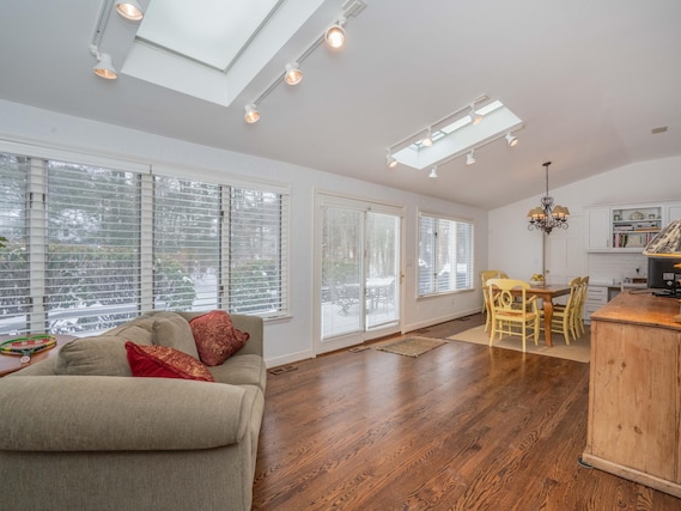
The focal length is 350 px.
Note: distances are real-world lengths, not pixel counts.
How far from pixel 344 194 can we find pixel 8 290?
330cm

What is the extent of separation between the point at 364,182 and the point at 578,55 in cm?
276

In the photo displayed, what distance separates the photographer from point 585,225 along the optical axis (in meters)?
6.33

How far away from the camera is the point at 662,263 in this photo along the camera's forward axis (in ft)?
12.1

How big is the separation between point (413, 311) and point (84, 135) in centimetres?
479

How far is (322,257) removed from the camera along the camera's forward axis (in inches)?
173

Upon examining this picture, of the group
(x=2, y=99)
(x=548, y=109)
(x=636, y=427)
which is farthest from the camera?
(x=548, y=109)

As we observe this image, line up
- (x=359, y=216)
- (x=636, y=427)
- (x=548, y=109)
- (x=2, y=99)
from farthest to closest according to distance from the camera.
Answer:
(x=359, y=216) → (x=548, y=109) → (x=2, y=99) → (x=636, y=427)

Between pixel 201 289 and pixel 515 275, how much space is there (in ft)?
21.6

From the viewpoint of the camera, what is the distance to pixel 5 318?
8.30 ft

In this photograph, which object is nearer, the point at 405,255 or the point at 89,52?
the point at 89,52

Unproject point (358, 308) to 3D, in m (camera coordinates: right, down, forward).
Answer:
(0.27, 0.75, 4.93)

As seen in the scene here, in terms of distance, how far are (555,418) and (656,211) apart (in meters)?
5.18

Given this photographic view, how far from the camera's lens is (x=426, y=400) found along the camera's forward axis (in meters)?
3.03

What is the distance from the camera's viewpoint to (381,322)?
17.3 feet

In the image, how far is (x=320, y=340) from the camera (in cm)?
441

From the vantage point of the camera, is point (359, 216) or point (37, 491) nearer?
point (37, 491)

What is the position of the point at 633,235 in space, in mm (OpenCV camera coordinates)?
(5167, -359, 5872)

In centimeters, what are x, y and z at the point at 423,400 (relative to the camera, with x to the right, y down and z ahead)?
(73, 128, 303)

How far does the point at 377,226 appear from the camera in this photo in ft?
16.8

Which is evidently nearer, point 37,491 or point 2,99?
point 37,491

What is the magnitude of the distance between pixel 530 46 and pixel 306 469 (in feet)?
10.7

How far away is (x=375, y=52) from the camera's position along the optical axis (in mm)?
2391
